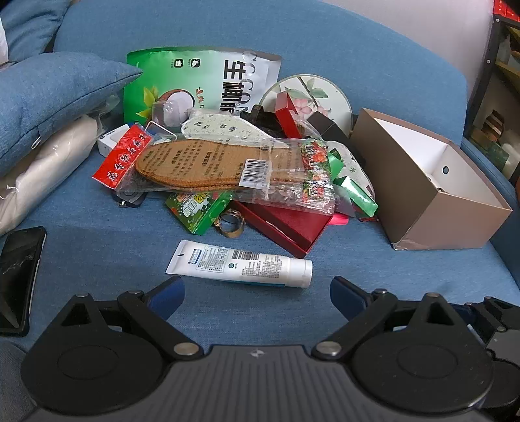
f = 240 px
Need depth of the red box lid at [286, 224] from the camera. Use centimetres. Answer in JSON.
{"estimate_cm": 24.8}
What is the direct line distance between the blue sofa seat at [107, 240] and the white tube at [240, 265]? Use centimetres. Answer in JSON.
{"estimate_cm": 15.4}
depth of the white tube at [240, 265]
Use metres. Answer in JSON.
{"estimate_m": 0.229}
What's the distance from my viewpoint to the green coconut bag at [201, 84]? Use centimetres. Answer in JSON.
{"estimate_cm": 38.0}
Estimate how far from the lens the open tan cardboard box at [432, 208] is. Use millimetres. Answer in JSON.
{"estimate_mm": 254}
